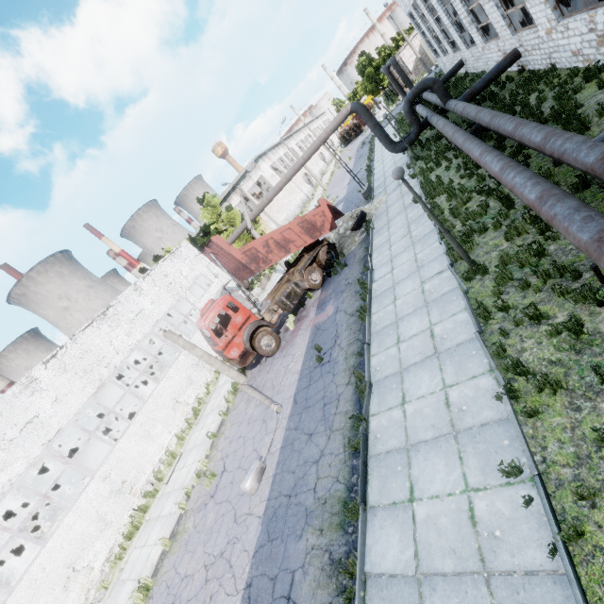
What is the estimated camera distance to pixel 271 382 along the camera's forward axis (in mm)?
13070

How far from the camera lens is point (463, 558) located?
13.9ft

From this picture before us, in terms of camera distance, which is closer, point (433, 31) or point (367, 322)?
point (367, 322)

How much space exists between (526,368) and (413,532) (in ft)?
10.8

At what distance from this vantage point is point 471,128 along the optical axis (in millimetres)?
13945

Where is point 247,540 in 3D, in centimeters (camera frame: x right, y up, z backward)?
(-139, -608, -771)

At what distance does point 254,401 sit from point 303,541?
7.02 meters

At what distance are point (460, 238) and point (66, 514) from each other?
18623 millimetres

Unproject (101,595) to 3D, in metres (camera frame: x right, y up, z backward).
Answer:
(-7.72, -11.32, -11.63)

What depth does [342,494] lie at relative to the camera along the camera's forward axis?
6480 millimetres

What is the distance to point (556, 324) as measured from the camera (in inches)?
205

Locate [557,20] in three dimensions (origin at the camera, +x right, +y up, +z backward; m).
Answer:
(8.99, 9.92, -10.63)

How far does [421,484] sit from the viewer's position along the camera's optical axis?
537 centimetres

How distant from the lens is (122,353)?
57.9ft

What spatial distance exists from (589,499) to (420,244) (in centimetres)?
891

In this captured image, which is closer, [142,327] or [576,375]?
[576,375]

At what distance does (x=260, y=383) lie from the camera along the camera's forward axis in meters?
13.9

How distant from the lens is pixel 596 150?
18.9ft

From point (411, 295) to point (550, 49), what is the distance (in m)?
12.2

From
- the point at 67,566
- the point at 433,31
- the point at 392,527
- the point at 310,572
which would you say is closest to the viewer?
the point at 392,527

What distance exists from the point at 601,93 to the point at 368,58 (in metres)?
49.6

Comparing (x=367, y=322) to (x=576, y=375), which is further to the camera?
(x=367, y=322)

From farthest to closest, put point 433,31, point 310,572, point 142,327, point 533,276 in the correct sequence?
point 433,31
point 142,327
point 533,276
point 310,572
